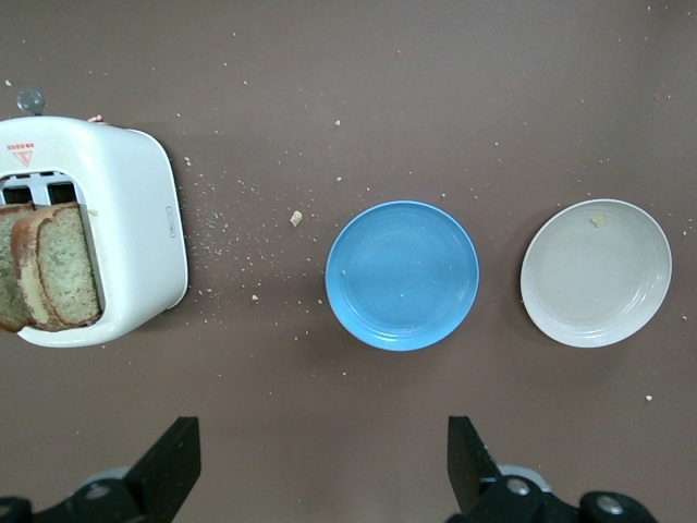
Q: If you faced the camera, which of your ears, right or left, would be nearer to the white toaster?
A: right
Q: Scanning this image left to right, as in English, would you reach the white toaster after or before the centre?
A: before
